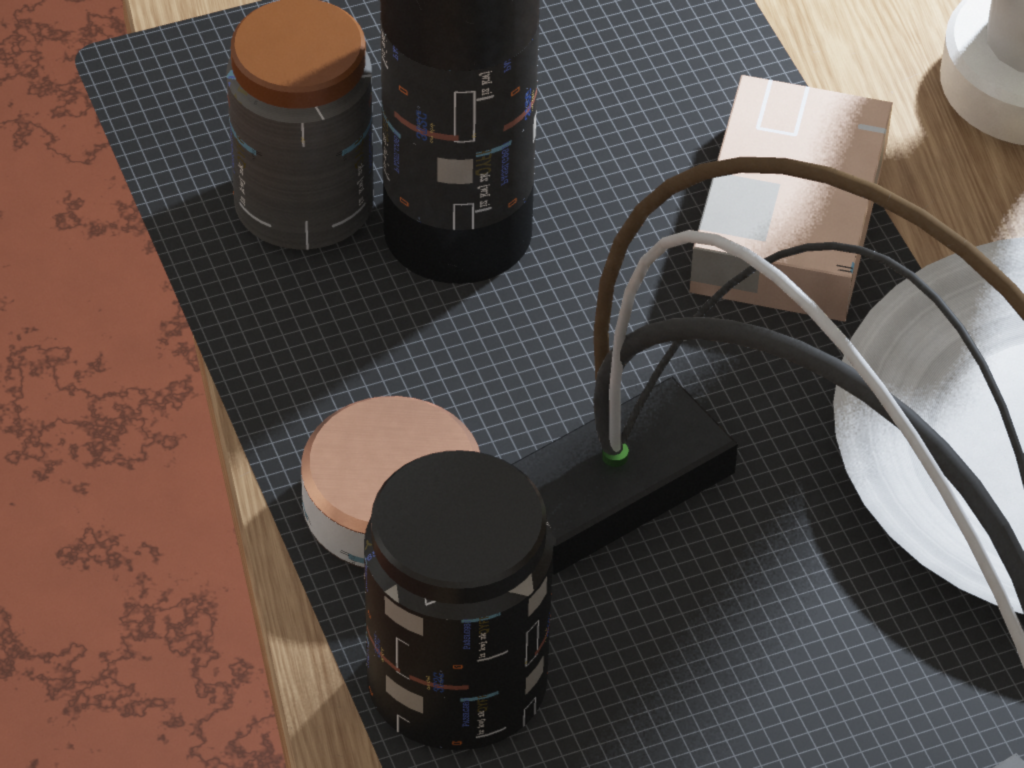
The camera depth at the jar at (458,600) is 1.52 m.
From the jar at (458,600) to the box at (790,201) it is 0.36 m.
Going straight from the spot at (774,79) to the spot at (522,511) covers 0.43 m.
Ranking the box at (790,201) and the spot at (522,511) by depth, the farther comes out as the box at (790,201).
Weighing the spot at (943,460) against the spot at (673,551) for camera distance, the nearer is the spot at (943,460).
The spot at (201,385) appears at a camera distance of 2.79 m.
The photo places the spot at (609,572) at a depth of 1.67 m.
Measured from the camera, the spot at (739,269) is 1.76 m away.
